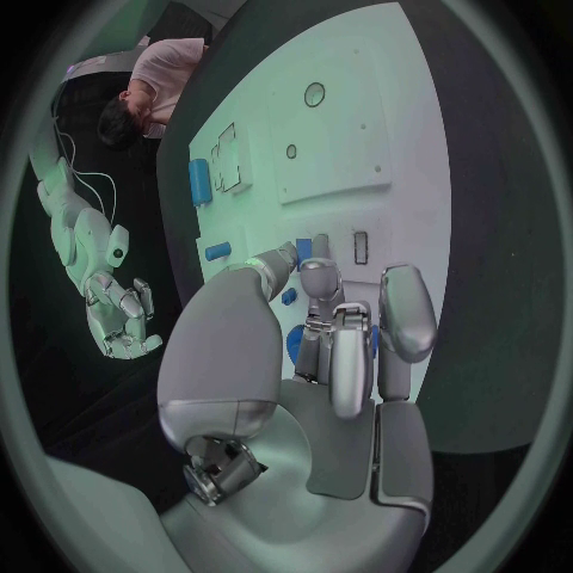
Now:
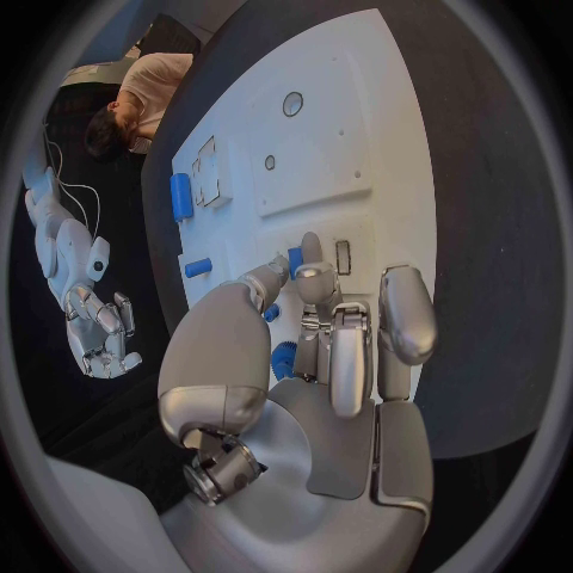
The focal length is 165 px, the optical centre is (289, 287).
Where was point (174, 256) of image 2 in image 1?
[192, 239]
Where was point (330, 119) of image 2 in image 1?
[351, 113]
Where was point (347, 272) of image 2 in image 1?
[364, 262]
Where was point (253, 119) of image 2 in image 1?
[274, 108]
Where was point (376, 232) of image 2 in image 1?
[393, 225]
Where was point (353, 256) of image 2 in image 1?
[371, 246]
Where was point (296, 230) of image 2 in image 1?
[316, 219]
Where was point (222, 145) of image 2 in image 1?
[242, 132]
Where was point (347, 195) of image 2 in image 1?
[367, 188]
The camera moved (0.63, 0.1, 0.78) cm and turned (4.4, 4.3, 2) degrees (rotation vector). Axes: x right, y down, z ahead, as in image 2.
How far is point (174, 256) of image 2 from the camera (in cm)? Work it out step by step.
Match in image 1: (192, 239)
Lens distortion: too large to triangulate
Depth ≈ 33.9 cm
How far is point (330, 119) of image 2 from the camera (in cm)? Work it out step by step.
Match in image 1: (351, 113)
Lens distortion: too large to triangulate
Depth ≈ 11.1 cm
